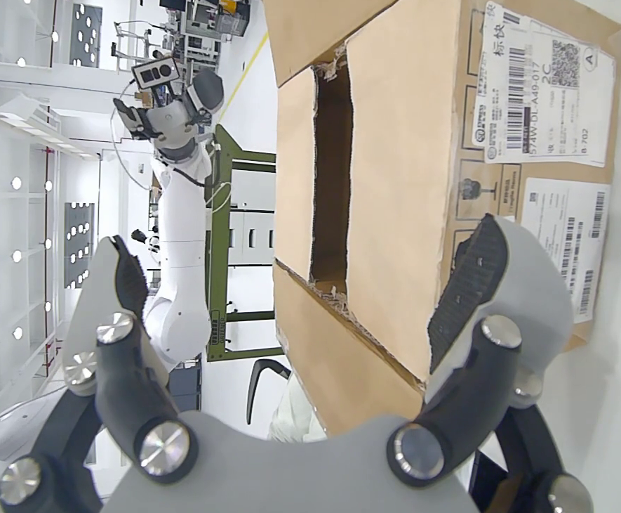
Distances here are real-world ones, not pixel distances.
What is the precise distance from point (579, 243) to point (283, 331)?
329mm

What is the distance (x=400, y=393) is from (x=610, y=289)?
0.566 feet

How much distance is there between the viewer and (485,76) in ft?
0.55

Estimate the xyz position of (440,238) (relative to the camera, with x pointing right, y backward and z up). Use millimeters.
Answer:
(69, -179, 9)

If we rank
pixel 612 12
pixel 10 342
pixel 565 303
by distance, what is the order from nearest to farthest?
pixel 565 303
pixel 612 12
pixel 10 342

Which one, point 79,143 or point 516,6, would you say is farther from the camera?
point 79,143

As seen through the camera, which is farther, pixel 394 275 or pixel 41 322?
pixel 41 322

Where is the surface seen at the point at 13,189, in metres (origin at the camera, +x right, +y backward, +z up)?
(-5.546, -5.771, 1.211)

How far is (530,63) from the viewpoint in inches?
6.86

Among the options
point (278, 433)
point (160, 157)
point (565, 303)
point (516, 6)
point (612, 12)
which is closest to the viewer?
point (565, 303)

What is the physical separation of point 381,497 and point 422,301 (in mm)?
150

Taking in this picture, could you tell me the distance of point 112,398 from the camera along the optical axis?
0.07 meters

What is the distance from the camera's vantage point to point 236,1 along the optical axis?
12.311 feet

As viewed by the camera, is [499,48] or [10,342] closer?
[499,48]

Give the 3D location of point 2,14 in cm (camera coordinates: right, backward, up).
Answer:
(-488.0, -440.3, 376.4)

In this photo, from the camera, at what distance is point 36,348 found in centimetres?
632.7

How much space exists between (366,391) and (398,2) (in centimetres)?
26.5

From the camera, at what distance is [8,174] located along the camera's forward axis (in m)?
5.61

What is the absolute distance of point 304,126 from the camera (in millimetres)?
338

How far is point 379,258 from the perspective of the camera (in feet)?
0.78

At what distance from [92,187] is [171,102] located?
7548 millimetres

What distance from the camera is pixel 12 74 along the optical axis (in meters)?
4.63
